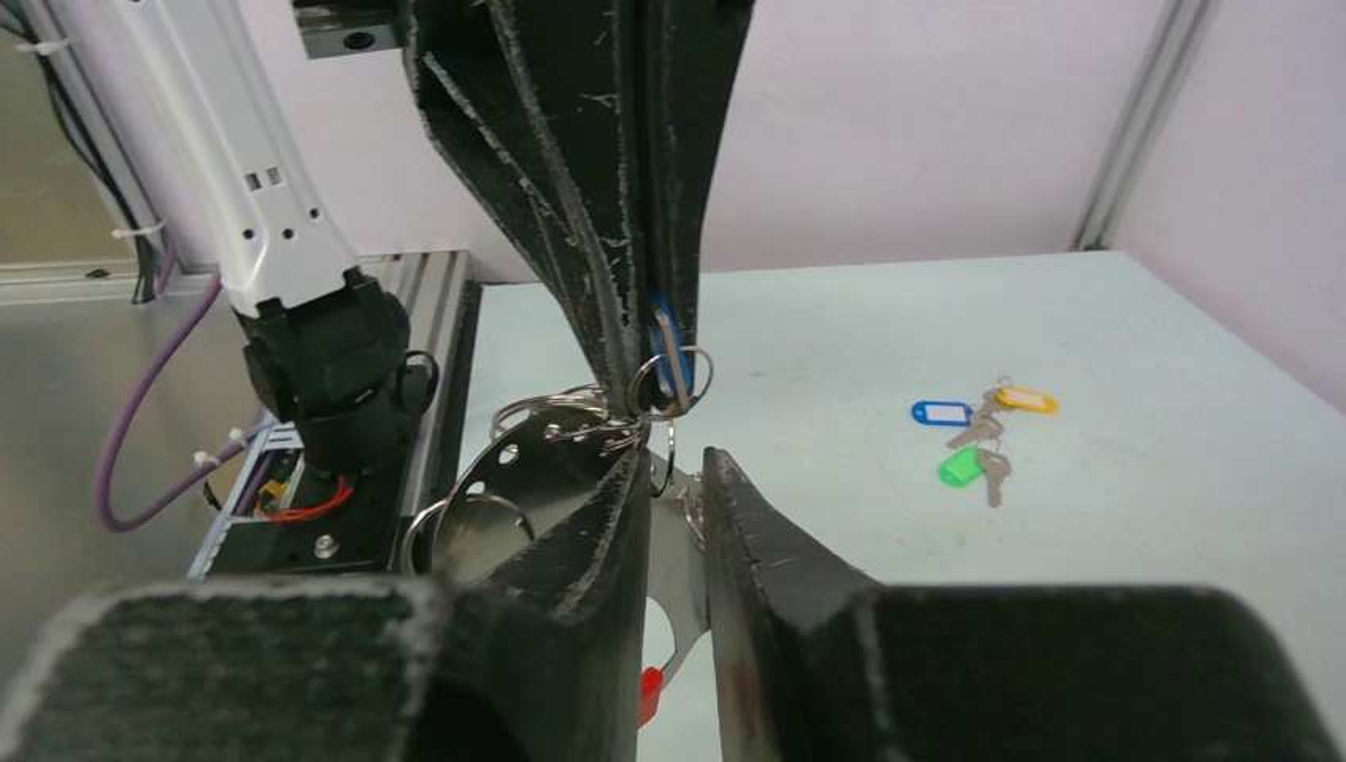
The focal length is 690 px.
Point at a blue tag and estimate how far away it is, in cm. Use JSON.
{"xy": [937, 413], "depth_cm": 54.0}
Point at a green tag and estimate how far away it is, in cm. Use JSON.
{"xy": [961, 469], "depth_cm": 49.4}
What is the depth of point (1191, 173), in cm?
68.3
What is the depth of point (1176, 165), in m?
0.698
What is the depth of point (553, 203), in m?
0.126
